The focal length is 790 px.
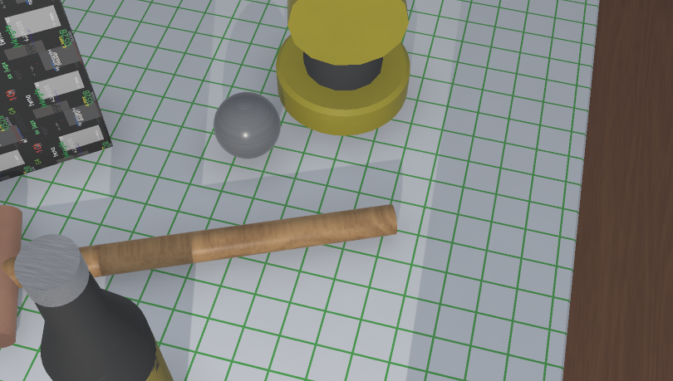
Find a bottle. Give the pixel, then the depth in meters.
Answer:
(86, 322), 0.397 meters

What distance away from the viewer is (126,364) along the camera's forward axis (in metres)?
0.431

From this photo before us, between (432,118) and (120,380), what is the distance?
0.388 metres

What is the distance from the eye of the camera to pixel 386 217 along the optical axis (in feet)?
2.058

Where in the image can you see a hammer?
(167,251)

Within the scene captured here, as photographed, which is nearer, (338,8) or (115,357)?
(115,357)

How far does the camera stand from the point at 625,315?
1.273 meters

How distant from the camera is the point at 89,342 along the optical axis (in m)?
0.408

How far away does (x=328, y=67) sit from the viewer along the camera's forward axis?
0.666 metres

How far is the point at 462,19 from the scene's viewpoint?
0.786 metres

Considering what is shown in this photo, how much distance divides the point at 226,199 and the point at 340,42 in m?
0.163

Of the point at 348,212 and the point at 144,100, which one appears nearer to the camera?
the point at 348,212

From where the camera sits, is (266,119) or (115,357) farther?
(266,119)

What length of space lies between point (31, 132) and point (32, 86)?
5.1cm

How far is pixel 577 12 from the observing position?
2.602 feet

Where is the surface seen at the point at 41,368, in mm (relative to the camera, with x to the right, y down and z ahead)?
(-215, 131, 580)

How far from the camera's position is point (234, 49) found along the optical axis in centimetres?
75.9

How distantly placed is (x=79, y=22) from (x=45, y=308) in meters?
0.467

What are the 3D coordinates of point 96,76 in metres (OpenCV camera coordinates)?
(-0.223, -0.106, 0.737)

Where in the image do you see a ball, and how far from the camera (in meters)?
(247, 124), 0.643 meters
